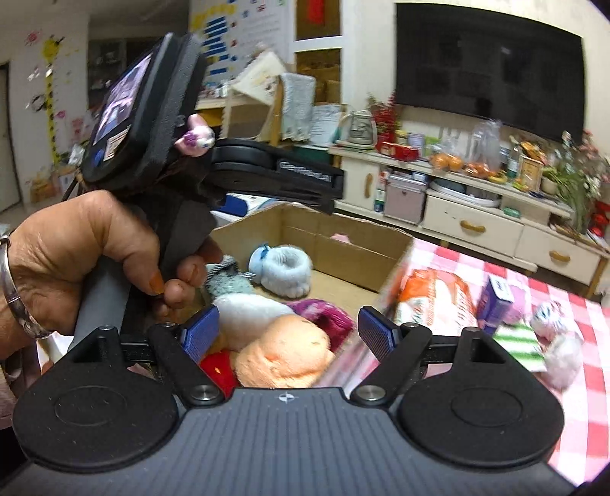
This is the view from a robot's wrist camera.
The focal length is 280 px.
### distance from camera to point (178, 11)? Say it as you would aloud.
two hundred fifty-three centimetres

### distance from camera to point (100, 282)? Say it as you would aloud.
thirteen centimetres

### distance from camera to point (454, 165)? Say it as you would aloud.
one hundred seventeen centimetres

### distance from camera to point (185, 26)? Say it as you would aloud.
two hundred sixty-two centimetres

